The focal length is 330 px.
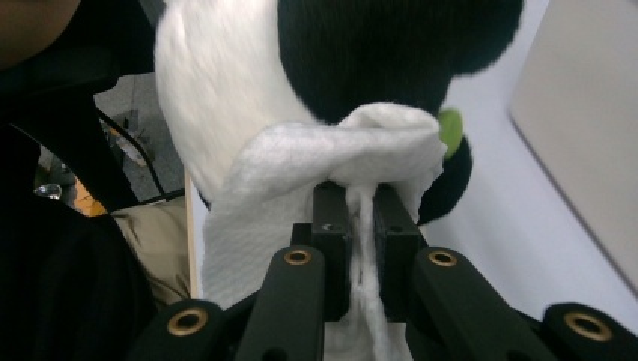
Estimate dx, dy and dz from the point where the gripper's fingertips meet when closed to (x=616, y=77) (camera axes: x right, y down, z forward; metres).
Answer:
(0.167, -0.068, 0.080)

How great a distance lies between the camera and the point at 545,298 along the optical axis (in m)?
0.225

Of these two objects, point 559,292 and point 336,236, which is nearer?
point 336,236

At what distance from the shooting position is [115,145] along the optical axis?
1.277 m

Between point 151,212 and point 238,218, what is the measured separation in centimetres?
38.0

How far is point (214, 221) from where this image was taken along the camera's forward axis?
0.095m

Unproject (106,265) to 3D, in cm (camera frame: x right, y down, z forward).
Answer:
(-23.1, 9.2, 35.2)

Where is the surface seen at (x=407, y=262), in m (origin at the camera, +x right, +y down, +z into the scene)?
(0.021, 0.019, 0.077)

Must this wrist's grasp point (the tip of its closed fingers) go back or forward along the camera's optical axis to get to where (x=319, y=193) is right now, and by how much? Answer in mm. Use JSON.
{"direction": "back", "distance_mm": 19}

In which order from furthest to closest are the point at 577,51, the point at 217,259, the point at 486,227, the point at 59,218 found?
the point at 59,218, the point at 486,227, the point at 577,51, the point at 217,259

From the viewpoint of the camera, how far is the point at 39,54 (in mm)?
402

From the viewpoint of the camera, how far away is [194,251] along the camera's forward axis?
0.285 metres

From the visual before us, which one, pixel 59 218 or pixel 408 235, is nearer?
pixel 408 235

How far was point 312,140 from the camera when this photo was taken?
0.287ft

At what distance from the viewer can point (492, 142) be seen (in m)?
0.305

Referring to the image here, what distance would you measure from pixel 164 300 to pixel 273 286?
15.33 inches

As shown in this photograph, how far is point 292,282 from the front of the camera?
62 millimetres

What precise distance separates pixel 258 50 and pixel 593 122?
227 mm

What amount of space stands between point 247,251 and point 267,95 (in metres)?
0.059

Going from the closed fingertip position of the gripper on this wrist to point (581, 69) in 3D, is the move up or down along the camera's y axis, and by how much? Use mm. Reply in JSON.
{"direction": "up", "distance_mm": 80}

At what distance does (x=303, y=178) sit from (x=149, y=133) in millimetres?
1475

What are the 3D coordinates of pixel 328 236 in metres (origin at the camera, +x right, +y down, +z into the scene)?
(0.002, 0.013, 0.075)

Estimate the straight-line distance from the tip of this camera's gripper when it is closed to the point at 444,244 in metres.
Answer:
0.176

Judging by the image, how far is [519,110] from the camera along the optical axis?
295 mm

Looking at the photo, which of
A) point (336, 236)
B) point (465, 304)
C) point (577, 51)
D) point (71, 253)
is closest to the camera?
point (465, 304)

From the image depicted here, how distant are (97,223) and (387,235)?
438mm

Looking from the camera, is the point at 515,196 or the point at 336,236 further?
the point at 515,196
